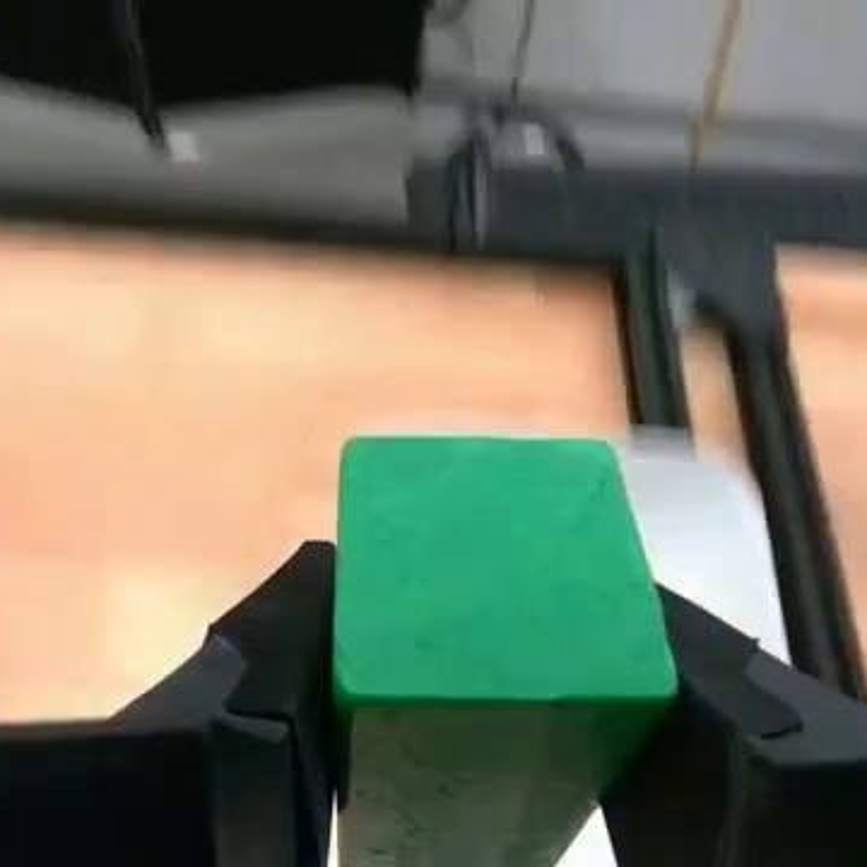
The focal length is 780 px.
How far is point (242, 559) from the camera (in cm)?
31.4
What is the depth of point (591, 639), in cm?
7.1
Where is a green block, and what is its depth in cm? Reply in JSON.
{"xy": [504, 675], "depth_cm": 6.9}
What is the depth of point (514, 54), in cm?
177.0
